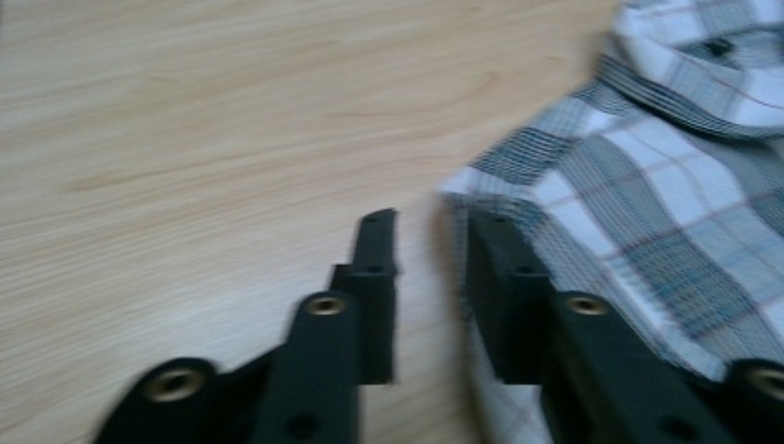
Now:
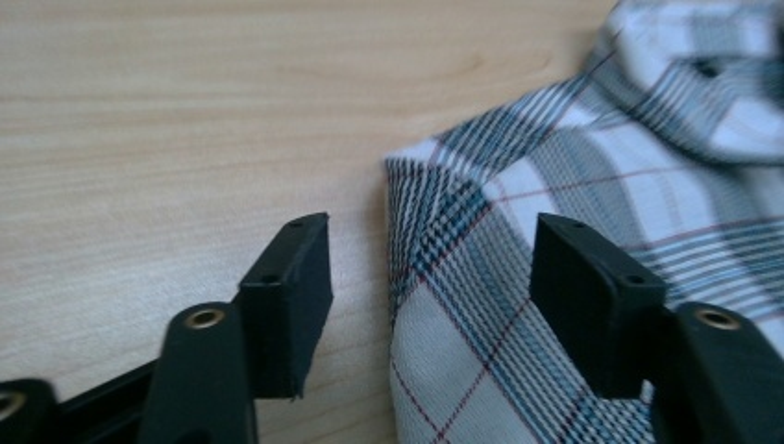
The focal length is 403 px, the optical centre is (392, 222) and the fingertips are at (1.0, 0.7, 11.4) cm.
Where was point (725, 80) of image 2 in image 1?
[735, 56]
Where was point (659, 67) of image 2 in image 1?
[668, 56]
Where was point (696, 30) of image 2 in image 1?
[703, 12]
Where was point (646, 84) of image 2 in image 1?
[656, 75]
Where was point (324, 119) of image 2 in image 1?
[372, 152]
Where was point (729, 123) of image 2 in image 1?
[743, 99]
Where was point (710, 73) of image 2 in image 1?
[718, 52]
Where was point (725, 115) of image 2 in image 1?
[738, 92]
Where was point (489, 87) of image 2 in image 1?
[508, 100]
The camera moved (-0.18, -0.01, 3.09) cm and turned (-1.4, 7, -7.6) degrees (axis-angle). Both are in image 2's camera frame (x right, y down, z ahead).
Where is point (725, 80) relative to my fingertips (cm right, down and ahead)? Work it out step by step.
In image 1: (735, 56)
Lens distortion: small
With the camera's turn undone = (735, 56) rotated by (1.4, -7, 7.6) degrees = (677, 100)
Parallax in x = 677 - 725 = -48 px
Pixels from centre = 677 - 392 = 285 px
Depth = (focal length * move right - pixels from centre * move ahead) / parallax = (403 * (-0.18) - 285 * 3.09) / (-48) = (-72.54 - 880.65) / (-48) = -953.19 / (-48) = 19.9 cm
Right of the camera ~ 16.7 cm
Down from the camera ~ -7.1 cm
From the fingertips = (right, down, depth) - fingertips = (16.7, -7.1, 19.9) - (1.0, 0.7, 11.4) = (15.7, -7.8, 8.5) cm
Between the fingers? no
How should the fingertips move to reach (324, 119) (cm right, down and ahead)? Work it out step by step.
In image 1: (372, 152)
Lens distortion: small
With the camera's turn undone = (372, 152) rotated by (1.4, -7, 7.6) degrees = (332, 136)
Parallax in y = 136 - 119 = 17 px
Pixels from centre = 136 - 222 = -86 px
Depth = (focal length * move down - pixels from centre * move ahead) / parallax = (403 * (-0.01) - (-86) * 3.09) / 17 = (-4.03 - (-265.74)) / 17 = 261.71 / 17 = 15.4 cm
Right of the camera = (x - centre x) * depth / focal length = (324 - 392) * 15.4 / 403 = -2.6 cm
Down from the camera = (y - centre y) * depth / focal length = (119 - 222) * 15.4 / 403 = -3.9 cm
From the fingertips = (right, down, depth) - fingertips = (-2.6, -3.9, 15.4) - (1.0, 0.7, 11.4) = (-3.6, -4.6, 4.0) cm
Between the fingers? no
